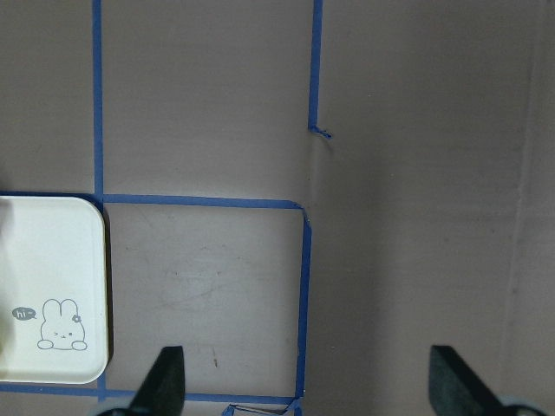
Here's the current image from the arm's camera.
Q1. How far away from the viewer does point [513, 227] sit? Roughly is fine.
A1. 46 cm.

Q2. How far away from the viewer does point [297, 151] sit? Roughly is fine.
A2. 45 cm.

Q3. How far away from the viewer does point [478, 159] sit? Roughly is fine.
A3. 45 cm.

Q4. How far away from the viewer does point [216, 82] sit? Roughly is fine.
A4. 45 cm.

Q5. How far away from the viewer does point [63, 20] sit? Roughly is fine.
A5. 44 cm.

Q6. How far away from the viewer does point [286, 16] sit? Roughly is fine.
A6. 44 cm.

